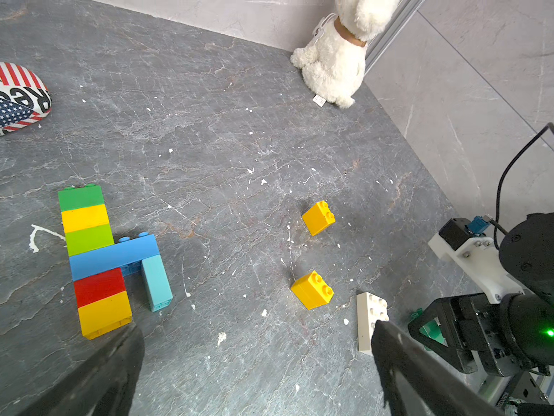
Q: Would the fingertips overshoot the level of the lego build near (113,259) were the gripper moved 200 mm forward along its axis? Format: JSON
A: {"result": true}
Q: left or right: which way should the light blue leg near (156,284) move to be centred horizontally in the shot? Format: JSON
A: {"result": "right"}
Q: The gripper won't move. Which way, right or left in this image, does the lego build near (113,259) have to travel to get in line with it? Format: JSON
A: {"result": "right"}
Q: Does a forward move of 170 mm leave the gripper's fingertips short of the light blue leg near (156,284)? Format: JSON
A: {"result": false}
